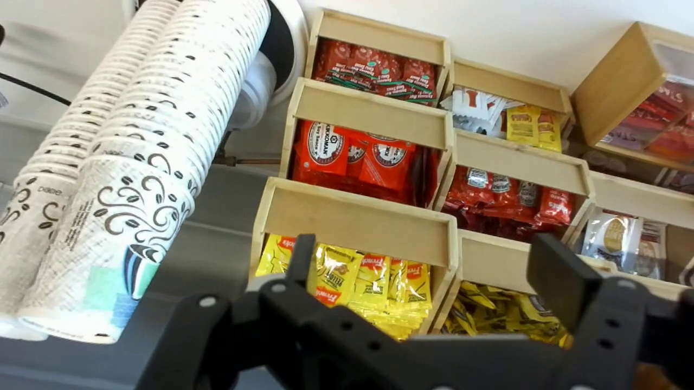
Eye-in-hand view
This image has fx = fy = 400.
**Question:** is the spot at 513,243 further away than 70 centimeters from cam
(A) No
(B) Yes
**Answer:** (A)

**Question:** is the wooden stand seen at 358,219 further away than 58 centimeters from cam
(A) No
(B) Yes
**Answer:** (A)

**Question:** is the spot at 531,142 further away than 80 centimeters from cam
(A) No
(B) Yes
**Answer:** (A)

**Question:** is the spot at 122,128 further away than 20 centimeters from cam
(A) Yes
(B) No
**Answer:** (A)

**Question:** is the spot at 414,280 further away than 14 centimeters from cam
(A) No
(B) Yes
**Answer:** (B)

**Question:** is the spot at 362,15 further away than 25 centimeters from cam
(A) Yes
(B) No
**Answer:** (A)

